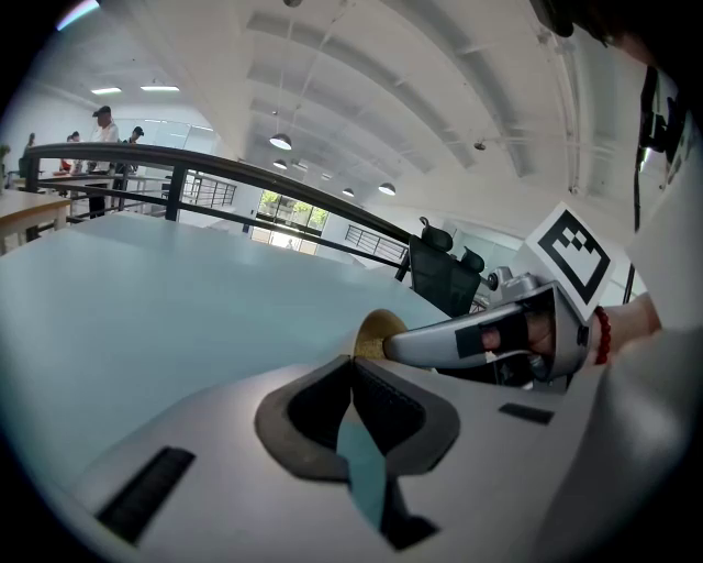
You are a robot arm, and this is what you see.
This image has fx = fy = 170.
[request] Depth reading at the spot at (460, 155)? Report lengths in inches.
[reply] approximately 119.0 inches
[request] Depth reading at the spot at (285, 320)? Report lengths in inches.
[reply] approximately 9.4 inches
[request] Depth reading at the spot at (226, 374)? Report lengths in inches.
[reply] approximately 4.9 inches
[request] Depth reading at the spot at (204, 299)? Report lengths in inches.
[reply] approximately 7.7 inches
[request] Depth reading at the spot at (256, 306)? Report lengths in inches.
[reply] approximately 9.4 inches
